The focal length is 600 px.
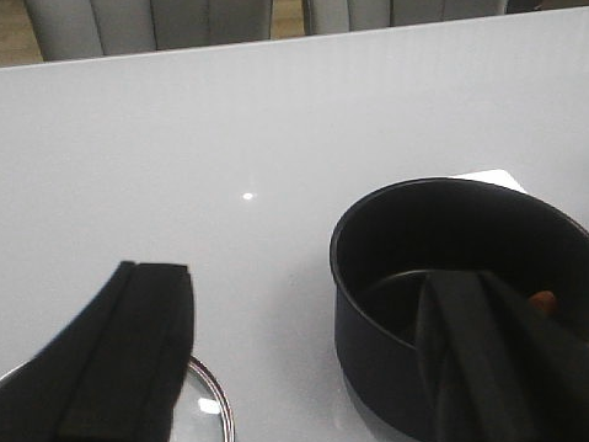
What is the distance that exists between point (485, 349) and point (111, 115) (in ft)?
2.196

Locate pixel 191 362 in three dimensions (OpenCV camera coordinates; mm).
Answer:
(-69, 94, 417)

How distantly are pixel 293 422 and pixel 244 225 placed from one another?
7.77 inches

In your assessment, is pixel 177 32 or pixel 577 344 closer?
pixel 577 344

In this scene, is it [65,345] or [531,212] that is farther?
[531,212]

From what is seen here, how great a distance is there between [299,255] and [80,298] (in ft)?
0.565

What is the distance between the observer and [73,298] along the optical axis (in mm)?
475

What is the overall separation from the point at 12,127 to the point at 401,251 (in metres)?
0.474

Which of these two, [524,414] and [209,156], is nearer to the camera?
[524,414]

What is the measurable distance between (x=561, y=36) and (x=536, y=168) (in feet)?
1.206

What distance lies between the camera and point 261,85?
753 millimetres

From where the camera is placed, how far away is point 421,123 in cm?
67.0

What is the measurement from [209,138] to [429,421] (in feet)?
1.327

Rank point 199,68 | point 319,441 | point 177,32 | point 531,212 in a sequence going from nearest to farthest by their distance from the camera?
1. point 319,441
2. point 531,212
3. point 199,68
4. point 177,32

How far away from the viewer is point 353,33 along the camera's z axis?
0.880 meters

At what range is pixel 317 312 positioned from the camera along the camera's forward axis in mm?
452

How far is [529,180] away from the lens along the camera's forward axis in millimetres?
579

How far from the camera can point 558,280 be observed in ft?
1.296

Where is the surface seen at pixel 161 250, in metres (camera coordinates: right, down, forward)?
(-0.111, 0.024, 0.515)

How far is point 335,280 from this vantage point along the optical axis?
343 millimetres

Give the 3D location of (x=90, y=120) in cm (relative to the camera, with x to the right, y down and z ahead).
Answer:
(-23.4, -11.6, 69.2)

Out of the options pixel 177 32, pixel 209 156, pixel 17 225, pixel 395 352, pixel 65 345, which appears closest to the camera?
pixel 65 345

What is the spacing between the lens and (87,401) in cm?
7.8
